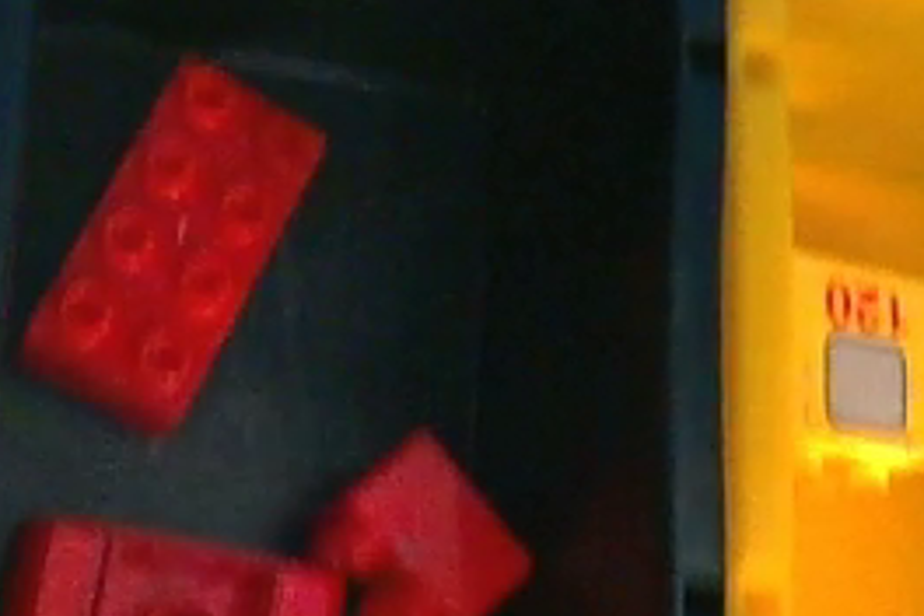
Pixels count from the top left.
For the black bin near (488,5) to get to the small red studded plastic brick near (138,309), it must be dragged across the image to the left.
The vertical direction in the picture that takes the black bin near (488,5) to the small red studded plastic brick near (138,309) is down.
